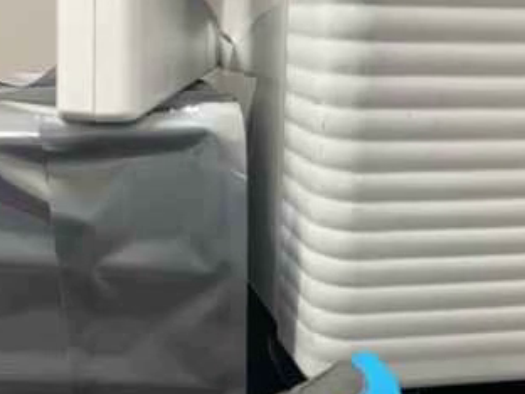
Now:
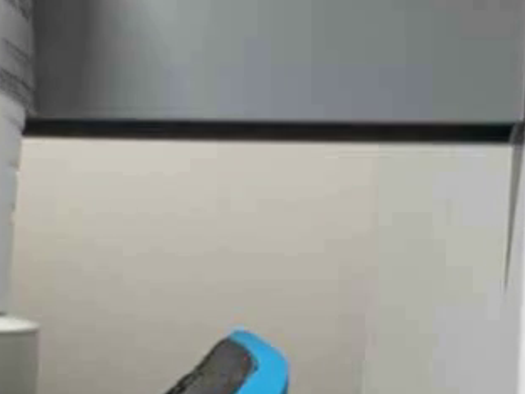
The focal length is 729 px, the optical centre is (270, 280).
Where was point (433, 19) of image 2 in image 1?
out of view
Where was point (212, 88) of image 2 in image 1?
out of view
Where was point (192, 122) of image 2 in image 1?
out of view
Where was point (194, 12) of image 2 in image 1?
out of view
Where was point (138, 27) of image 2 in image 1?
out of view
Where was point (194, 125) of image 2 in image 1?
out of view
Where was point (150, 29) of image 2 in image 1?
out of view
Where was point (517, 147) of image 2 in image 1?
out of view
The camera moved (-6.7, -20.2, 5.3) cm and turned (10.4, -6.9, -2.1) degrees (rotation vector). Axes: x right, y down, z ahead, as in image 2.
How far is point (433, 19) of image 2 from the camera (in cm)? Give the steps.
In image 1: out of view, so can't triangulate
Depth by eye ≈ 16.2 cm
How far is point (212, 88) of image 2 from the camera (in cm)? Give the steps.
In image 1: out of view, so can't triangulate
Depth by eye ≈ 17.2 cm
